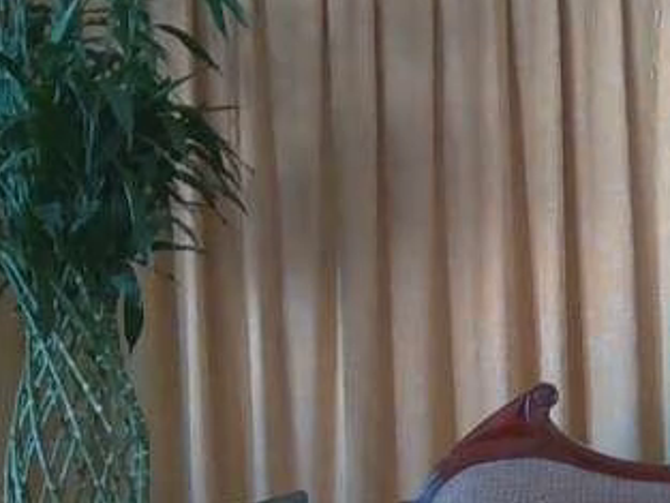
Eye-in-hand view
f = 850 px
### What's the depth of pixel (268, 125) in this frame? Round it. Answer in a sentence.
From the lens, pixel (268, 125) is about 257 centimeters away.

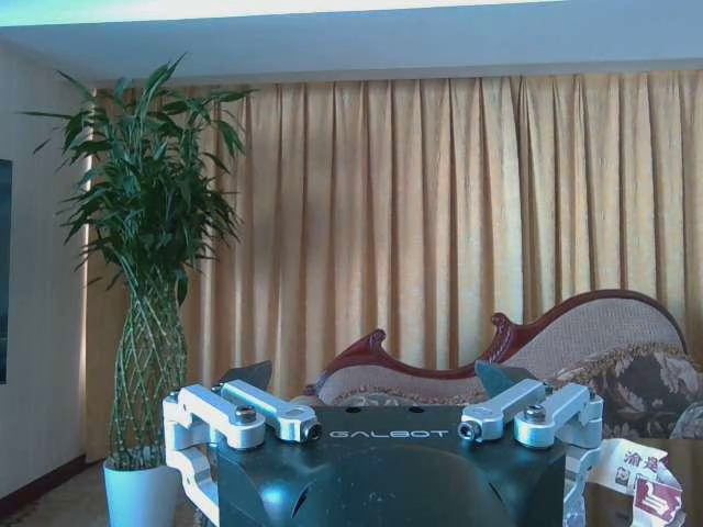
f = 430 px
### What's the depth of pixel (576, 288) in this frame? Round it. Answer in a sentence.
From the lens, pixel (576, 288) is about 250 centimeters away.

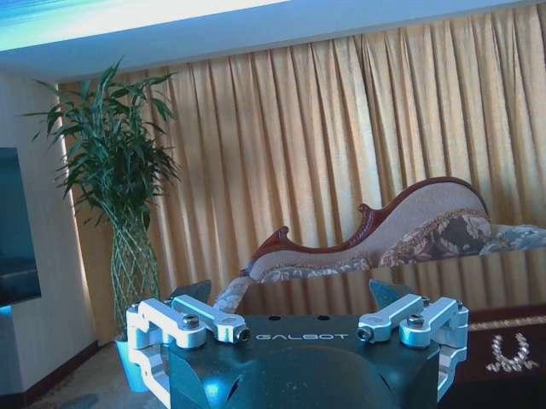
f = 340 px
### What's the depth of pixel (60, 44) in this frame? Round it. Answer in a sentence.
From the lens, pixel (60, 44) is about 213 centimeters away.

